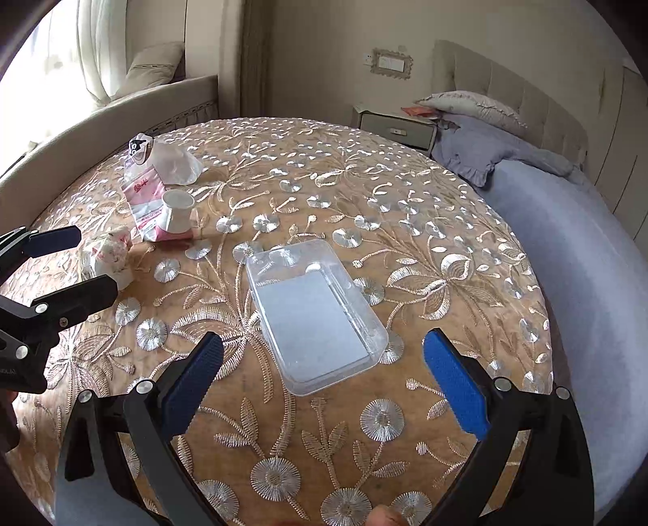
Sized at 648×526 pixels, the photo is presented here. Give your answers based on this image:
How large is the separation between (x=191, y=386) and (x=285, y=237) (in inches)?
5.68

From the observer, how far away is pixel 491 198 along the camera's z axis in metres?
0.794

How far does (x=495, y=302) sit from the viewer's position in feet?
0.556

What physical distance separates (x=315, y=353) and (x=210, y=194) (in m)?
0.205

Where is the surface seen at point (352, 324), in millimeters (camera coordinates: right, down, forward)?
(18, 35, 150)

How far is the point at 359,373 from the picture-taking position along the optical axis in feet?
0.419

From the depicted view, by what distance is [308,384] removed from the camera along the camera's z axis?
0.398 ft

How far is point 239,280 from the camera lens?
16.6cm

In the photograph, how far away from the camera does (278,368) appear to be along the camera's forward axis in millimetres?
126

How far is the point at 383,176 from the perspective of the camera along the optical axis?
30.3cm

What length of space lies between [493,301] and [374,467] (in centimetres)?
15.7

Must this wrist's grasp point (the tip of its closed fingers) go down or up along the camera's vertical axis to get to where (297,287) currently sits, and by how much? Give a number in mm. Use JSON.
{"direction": "up", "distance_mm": 22}

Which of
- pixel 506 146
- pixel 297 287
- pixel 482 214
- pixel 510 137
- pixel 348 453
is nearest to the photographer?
pixel 348 453

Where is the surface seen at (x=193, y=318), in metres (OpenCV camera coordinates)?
(-0.082, 0.033, 0.141)

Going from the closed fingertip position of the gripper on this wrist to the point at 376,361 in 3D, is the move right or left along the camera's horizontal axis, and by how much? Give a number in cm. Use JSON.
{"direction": "right", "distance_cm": 2.9}

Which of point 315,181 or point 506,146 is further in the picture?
point 506,146

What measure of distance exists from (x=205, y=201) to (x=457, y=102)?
139.5cm

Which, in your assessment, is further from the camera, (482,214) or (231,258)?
(482,214)

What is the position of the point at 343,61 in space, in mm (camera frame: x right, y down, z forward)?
(125, -1283, 1166)

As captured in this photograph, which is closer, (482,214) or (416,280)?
(416,280)

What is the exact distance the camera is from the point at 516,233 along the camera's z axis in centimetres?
65.7

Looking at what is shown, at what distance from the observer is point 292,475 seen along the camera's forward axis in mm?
86

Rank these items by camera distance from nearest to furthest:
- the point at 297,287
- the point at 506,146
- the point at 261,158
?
1. the point at 297,287
2. the point at 261,158
3. the point at 506,146

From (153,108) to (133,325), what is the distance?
2.495ft

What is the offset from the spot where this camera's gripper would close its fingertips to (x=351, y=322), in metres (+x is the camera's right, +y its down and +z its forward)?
(0.016, -0.002, 0.021)

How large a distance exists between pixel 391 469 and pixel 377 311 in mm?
99

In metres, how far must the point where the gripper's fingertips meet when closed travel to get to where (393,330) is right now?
0.047
